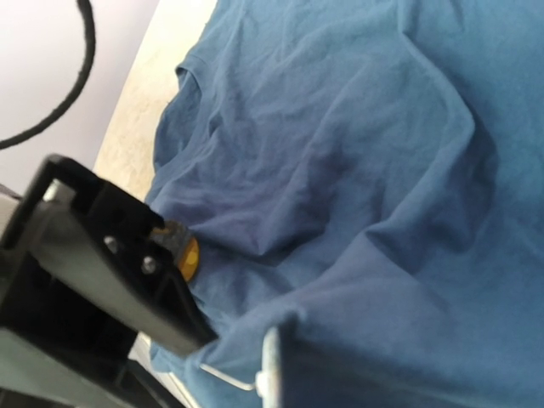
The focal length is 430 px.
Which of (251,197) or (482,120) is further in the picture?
(251,197)

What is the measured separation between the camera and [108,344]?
0.167 meters

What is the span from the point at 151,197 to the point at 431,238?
0.962 feet

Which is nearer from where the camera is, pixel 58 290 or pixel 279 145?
pixel 58 290

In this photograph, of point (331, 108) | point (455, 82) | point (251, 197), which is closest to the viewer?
point (455, 82)

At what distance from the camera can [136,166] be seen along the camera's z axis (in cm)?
53.6

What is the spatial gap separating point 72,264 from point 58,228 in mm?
13

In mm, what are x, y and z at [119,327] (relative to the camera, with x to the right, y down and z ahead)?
(-62, 51, 171)

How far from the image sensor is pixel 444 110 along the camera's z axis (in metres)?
0.225

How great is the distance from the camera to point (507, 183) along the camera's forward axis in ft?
0.618

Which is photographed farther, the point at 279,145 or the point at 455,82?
the point at 279,145

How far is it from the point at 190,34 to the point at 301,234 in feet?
1.185

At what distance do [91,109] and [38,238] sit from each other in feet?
2.063

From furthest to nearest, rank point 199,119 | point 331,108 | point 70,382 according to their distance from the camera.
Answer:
point 199,119 > point 331,108 > point 70,382

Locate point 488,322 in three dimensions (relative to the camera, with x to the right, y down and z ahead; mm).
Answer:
(88, 47, 159)

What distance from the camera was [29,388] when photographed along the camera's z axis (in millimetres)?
118

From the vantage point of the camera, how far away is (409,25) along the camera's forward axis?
25.3 centimetres

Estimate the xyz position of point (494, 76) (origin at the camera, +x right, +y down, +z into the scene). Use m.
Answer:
(0.118, -0.067, 0.205)

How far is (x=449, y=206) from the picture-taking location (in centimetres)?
18.9

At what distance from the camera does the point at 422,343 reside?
13.7cm

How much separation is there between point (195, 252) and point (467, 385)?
174mm

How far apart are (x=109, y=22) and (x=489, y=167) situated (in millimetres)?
666

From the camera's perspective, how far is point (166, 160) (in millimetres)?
436
